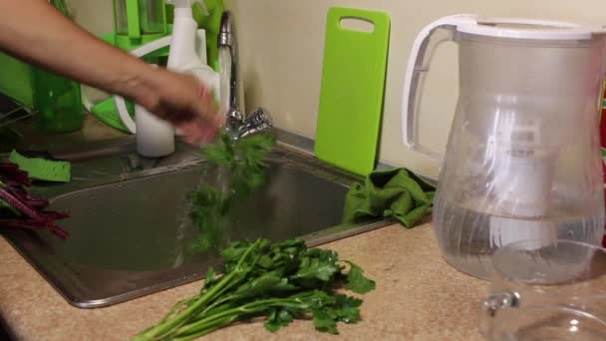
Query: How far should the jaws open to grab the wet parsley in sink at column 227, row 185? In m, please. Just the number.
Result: 0.09
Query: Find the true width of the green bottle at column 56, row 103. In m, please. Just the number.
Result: 0.08
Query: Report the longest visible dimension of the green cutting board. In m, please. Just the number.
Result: 0.22
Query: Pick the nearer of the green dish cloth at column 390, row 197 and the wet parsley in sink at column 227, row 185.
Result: green dish cloth
